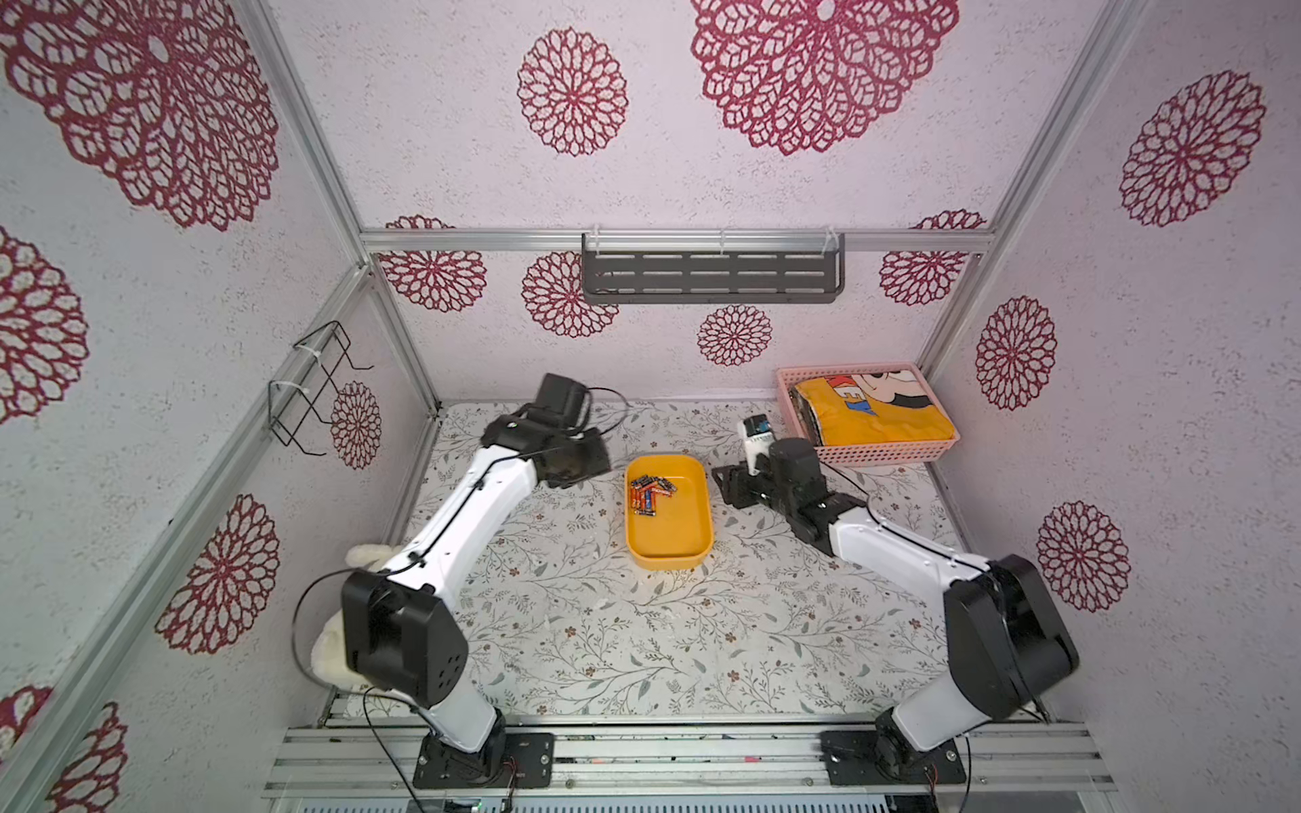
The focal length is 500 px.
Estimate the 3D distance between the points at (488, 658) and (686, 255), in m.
0.807
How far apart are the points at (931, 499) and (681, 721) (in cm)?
68.8
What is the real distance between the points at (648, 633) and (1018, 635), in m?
0.557
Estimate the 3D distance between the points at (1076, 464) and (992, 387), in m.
0.243
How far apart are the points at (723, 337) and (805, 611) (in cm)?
61.4
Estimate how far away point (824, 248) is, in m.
0.950
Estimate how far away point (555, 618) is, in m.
0.900
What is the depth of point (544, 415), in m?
0.644
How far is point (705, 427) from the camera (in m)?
1.195
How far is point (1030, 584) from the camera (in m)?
0.471
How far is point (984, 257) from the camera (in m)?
0.966
